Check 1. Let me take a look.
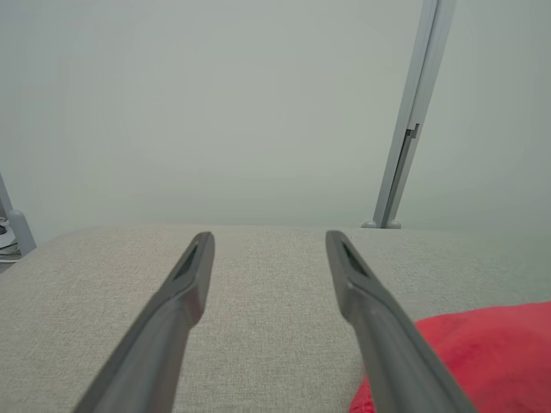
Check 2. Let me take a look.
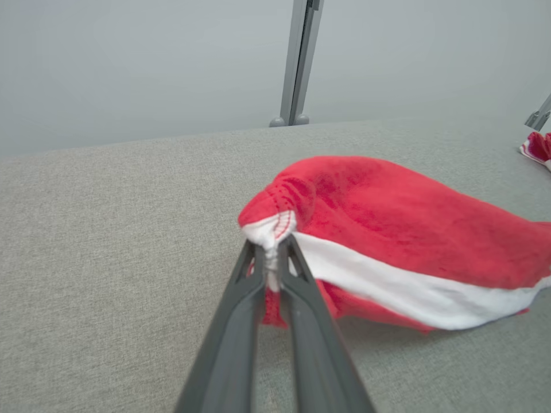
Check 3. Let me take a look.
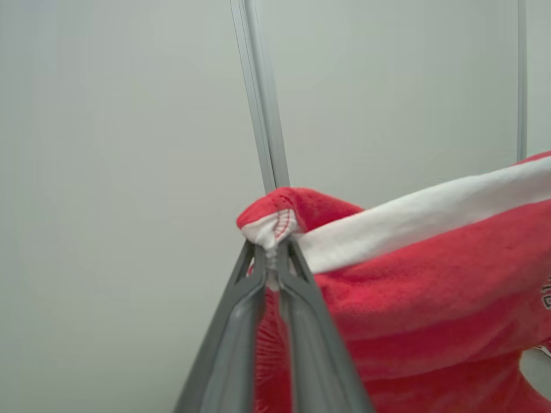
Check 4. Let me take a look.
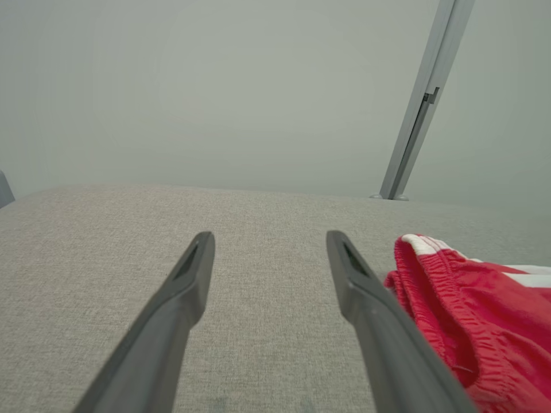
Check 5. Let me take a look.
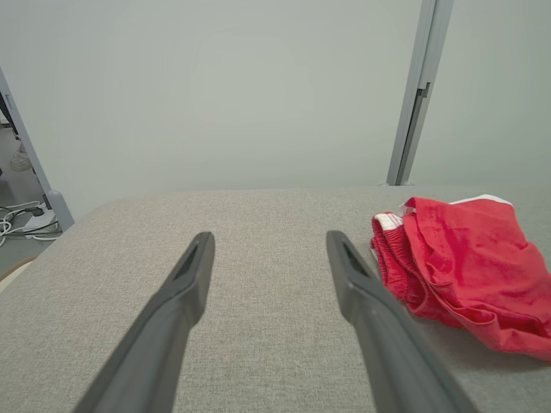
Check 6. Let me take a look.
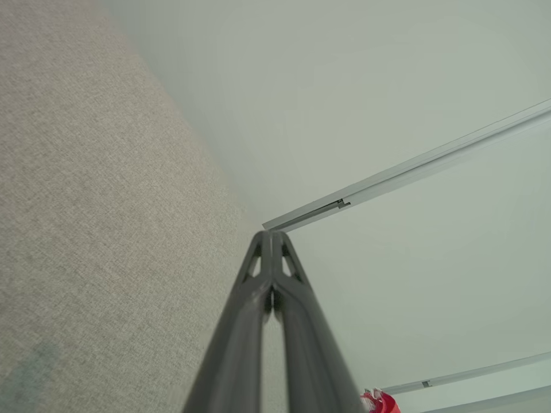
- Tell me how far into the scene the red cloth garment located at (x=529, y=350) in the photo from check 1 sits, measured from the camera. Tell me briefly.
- It's about 17.9 centimeters away.
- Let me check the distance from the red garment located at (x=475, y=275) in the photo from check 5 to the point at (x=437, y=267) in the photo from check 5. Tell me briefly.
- That's roughly 2.9 centimeters.
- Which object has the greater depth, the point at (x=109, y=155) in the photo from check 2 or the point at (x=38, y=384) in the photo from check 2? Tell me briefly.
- That's the point at (x=109, y=155) in the photo from check 2.
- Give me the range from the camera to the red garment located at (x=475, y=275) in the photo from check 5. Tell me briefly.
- Estimated at 22.1 centimeters.
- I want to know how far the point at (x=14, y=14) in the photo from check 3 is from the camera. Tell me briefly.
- About 44.9 centimeters.
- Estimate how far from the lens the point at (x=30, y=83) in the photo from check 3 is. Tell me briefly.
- Close to 47.0 centimeters.
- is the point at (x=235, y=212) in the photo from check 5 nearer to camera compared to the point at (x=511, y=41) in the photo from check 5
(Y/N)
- Y.
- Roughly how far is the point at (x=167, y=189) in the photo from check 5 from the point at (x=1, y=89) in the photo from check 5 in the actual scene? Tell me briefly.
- Looks like 45.7 centimeters.
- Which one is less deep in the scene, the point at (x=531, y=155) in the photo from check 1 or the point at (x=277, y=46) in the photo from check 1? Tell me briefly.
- The point at (x=277, y=46) in the photo from check 1.
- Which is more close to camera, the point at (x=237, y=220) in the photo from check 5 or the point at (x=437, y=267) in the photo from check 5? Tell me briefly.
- The point at (x=437, y=267) in the photo from check 5 is the nearer one.
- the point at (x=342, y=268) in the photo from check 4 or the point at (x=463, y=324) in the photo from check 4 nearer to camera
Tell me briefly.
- Should be the point at (x=342, y=268) in the photo from check 4.
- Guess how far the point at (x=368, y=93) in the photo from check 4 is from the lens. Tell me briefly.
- 61.3 centimeters or so.
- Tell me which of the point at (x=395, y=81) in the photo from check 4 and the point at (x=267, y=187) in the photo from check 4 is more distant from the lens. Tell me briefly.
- The point at (x=267, y=187) in the photo from check 4 is more distant.
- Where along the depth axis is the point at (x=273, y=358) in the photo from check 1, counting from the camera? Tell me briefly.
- Depth: 23.0 centimeters.
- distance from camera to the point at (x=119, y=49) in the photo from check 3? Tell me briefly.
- 52.5 centimeters or so.
